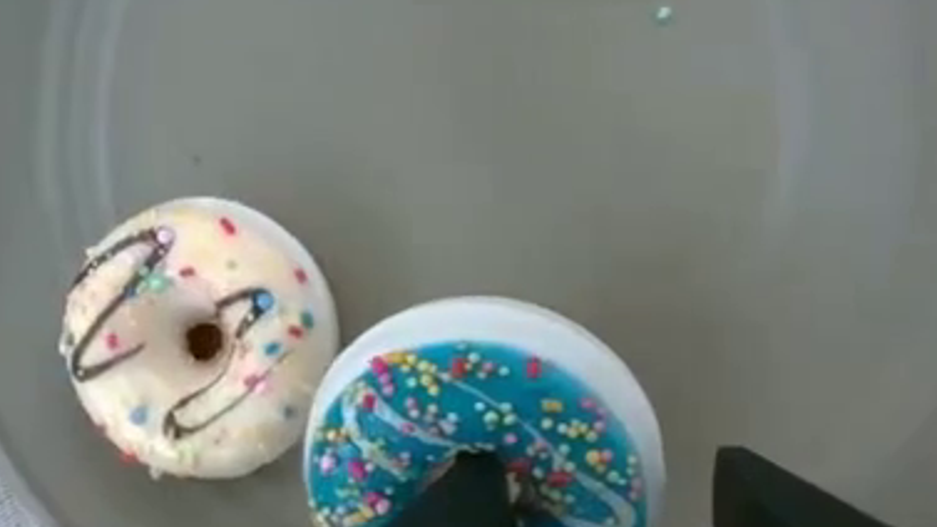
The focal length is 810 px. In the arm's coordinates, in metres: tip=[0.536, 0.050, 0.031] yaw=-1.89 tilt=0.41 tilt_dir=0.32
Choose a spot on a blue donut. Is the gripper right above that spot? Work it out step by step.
Blue donut: at (446, 398)
Spot straight below the gripper: (612, 474)
Offset right in the image ≈ -0.017 m
Offset up in the image ≈ 0.012 m
Image right, in the arm's axes = (cos(yaw), sin(yaw)) = (cos(-1.89), sin(-1.89)) = (-0.314, -0.949)
Image up, in the arm's axes = (-sin(yaw), cos(yaw)) = (0.949, -0.314)
Move = offset right × image right + offset up × image up = -0.017 × (-0.314, -0.949) + 0.012 × (0.949, -0.314) = (0.017, 0.012) m
Target = tip + move = (0.536, 0.050) + (0.017, 0.012) = (0.553, 0.062) m
Length of the move = √(0.017² + 0.012²) = 0.021 m
Lined up (within 0.02 m)? 0.021 ≥ 0.02, so no
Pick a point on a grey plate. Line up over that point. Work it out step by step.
Grey plate: at (821, 182)
Spot straight below the gripper: (612, 474)
Offset right in the image ≈ 0.029 m
Offset up in the image ≈ 0.043 m
Image right, in the arm's axes = (cos(yaw), sin(yaw)) = (cos(-1.89), sin(-1.89)) = (-0.314, -0.949)
Image up, in the arm's axes = (-sin(yaw), cos(yaw)) = (0.949, -0.314)
Move = offset right × image right + offset up × image up = 0.029 × (-0.314, -0.949) + 0.043 × (0.949, -0.314) = (0.032, -0.041) m
Target = tip + move = (0.536, 0.050) + (0.032, -0.041) = (0.568, 0.009) m
Length of the move = √(0.032² + (-0.041)²) = 0.052 m
Lined up before the move (within 0.02 m)? 0.052 ≥ 0.02, so no
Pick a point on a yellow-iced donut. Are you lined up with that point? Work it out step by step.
Yellow-iced donut: at (197, 319)
Spot straight below the gripper: (612, 474)
Offset right in the image ≈ -0.074 m
Offset up in the image ≈ 0.021 m
Image right, in the arm's axes = (cos(yaw), sin(yaw)) = (cos(-1.89), sin(-1.89)) = (-0.314, -0.949)
Image up, in the arm's axes = (-sin(yaw), cos(yaw)) = (0.949, -0.314)
Move = offset right × image right + offset up × image up = -0.074 × (-0.314, -0.949) + 0.021 × (0.949, -0.314) = (0.043, 0.064) m
Target = tip + move = (0.536, 0.050) + (0.043, 0.064) = (0.579, 0.114) m
Length of the move = √(0.043² + 0.064²) = 0.077 m
Lined up (within 0.02 m)? 0.077 ≥ 0.02, so no
